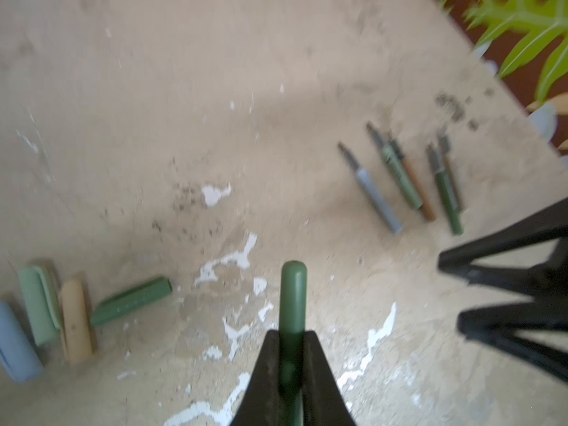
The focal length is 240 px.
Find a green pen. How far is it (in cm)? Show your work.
Pixel: (392, 162)
Opposite edges: (370, 122), (419, 209)
Span in the image = sqrt((419 - 370)**2 + (209 - 122)**2) = 100 px
Actual span ~ 12.4 cm
Distance from the camera = focal length * actual span / span in the image = 240 * 12.4 / 100 = 29.8 cm
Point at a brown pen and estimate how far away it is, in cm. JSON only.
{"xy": [427, 210], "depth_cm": 29.5}
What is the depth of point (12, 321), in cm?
17.2
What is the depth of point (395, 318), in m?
0.247
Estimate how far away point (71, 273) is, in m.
0.197
